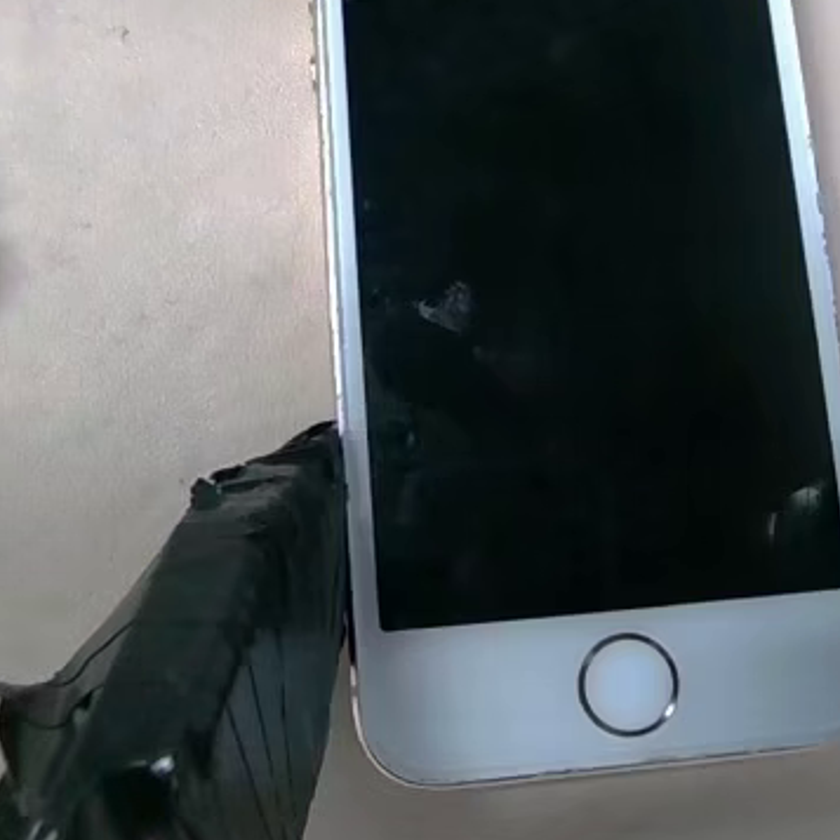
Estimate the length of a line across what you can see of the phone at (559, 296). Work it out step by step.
True size: about 5.5 cm
Endpoints: (335, 317), (830, 272)
Size in pixels = sqrt((830 - 335)^2 + (317 - 272)^2) = 497 px
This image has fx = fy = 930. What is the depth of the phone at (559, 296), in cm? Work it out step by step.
Depth = focal length * true size / size in pixels = 930 * 5.5 / 497 = 10.3 cm
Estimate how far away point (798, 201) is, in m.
0.105
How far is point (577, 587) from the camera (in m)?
0.097
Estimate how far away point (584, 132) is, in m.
0.104
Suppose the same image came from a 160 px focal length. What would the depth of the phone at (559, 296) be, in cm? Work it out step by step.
Depth = focal length * true size / size in pixels = 160 * 5.5 / 497 = 1.8 cm
